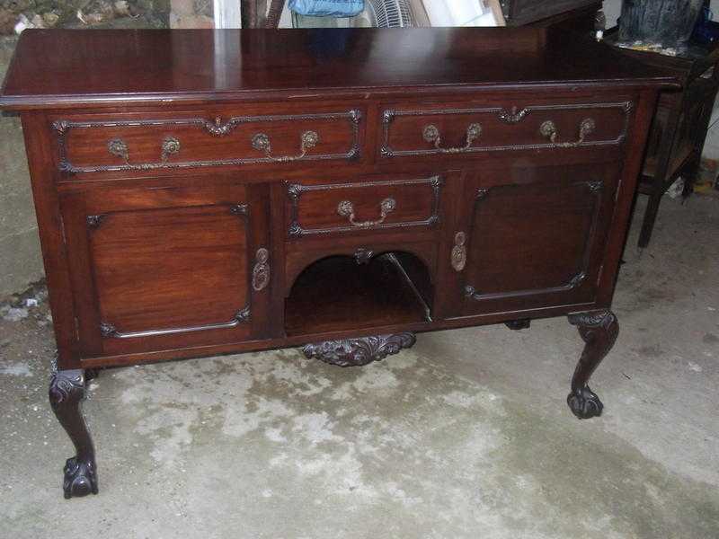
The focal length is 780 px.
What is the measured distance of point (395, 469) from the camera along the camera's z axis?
2.10 m

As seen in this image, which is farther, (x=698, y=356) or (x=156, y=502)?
(x=698, y=356)

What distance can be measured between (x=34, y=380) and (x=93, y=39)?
1042 mm

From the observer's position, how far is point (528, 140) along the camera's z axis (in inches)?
72.6

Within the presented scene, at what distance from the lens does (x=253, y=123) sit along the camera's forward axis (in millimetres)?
1639

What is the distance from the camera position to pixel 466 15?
8.43 ft

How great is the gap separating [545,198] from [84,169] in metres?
1.09

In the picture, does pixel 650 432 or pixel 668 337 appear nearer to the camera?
pixel 650 432

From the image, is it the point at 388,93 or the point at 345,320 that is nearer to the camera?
the point at 388,93

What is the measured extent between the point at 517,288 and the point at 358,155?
62 centimetres

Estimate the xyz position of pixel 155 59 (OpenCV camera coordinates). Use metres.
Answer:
(-0.47, -0.48, 1.78)

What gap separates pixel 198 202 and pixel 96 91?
1.03 ft

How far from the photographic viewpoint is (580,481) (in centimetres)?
210

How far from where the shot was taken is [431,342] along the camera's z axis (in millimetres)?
2625

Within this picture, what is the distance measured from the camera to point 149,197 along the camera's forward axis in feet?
5.42

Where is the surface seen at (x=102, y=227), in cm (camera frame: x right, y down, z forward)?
(-55, -9, 166)

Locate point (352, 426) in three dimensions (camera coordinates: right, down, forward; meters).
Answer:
(-0.02, 0.45, 2.25)

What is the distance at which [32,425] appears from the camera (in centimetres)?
217

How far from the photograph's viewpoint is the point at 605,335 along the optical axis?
2213 mm

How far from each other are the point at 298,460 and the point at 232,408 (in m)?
0.29

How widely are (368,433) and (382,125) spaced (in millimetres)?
931

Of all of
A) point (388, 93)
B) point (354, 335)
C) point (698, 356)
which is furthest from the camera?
point (698, 356)

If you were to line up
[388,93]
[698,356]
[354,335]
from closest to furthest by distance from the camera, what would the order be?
[388,93] < [354,335] < [698,356]
